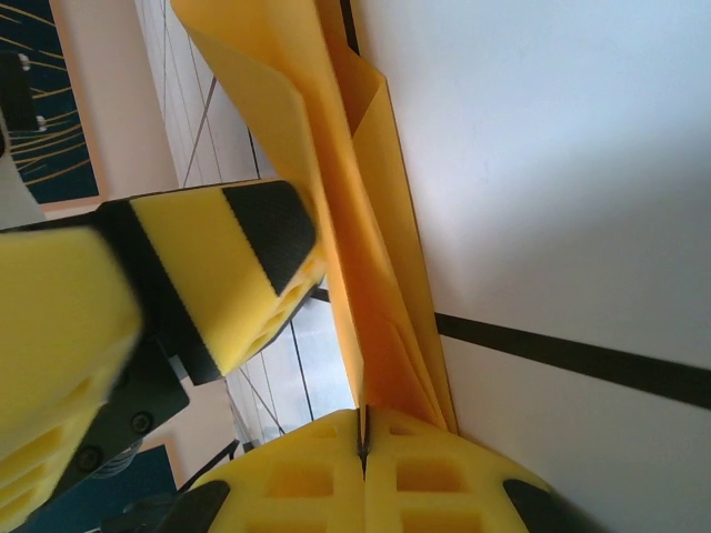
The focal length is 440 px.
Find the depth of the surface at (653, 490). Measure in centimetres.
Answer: Approximately 4.6 centimetres.
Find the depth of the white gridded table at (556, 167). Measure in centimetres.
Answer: Approximately 4.8 centimetres.
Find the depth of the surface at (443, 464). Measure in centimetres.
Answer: Approximately 7.0 centimetres.
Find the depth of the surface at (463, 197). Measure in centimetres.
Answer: Approximately 6.4 centimetres.
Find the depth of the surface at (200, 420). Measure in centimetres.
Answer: Approximately 70.5 centimetres.
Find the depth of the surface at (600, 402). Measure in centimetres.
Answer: Approximately 5.0 centimetres.
